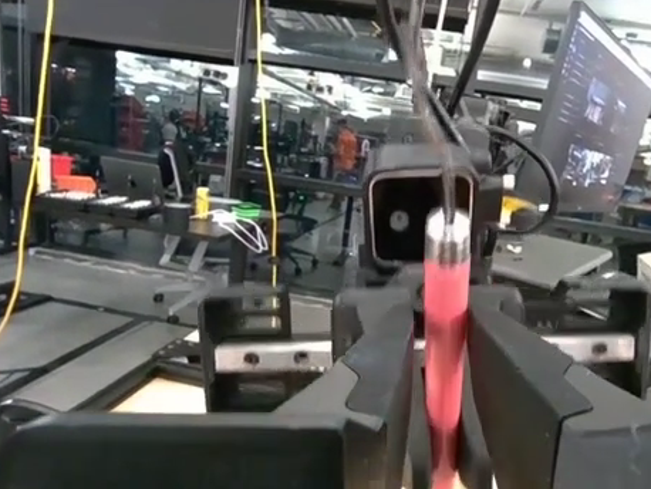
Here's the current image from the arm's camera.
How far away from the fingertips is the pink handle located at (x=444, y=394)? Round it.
about 2 cm

